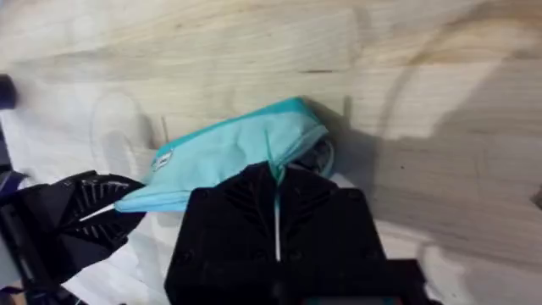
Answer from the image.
Estimate, in the real 3D scene, the distance from the surface at <528, 89> to the surface at <254, 87>.
Answer: 209 mm.
camera to the surface at <402, 245> distance pls
Answer: 251 mm.
Estimate the camera's range to the surface at <503, 258>.
Answer: 213 mm.
i need the depth for the surface at <528, 89>
Answer: 188 mm.
quick q: the surface at <474, 229> farther from cam than the surface at <153, 195>?
Answer: No.
